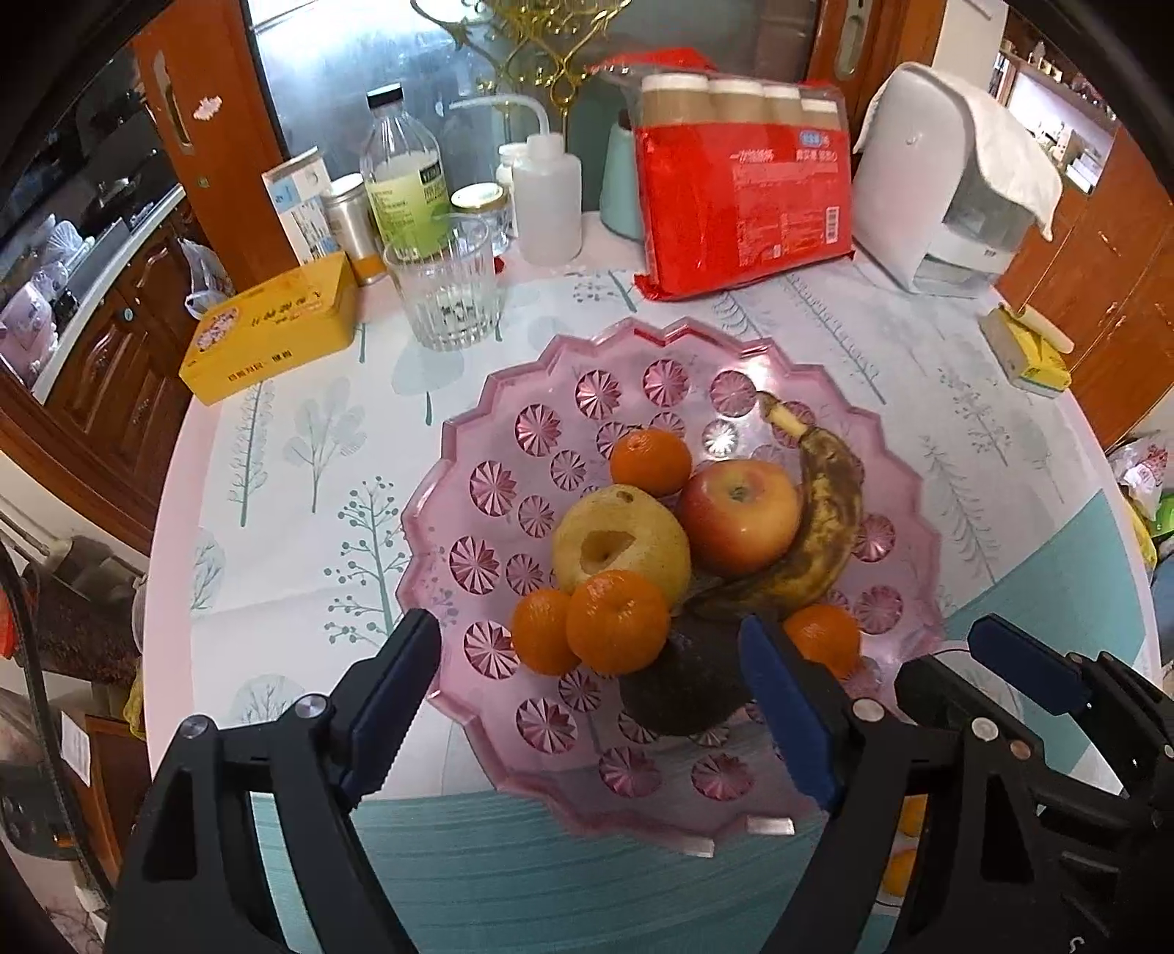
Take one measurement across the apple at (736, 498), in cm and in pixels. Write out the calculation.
Real size ≈ 6.0 cm
Edges: (721, 461), (764, 568)
Apparent size = √((764 − 721)² + (568 − 461)²) = 115 px
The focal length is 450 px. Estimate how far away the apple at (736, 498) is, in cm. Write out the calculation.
Distance from the camera = focal length × real size / apparent size = 450 × 6.0 / 115 = 23.5 cm
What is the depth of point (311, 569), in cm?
25.5
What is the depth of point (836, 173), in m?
0.316
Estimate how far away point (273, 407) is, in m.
0.317
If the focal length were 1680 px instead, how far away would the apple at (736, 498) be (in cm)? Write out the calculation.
Distance from the camera = focal length × real size / apparent size = 1680 × 6.0 / 115 = 87.7 cm
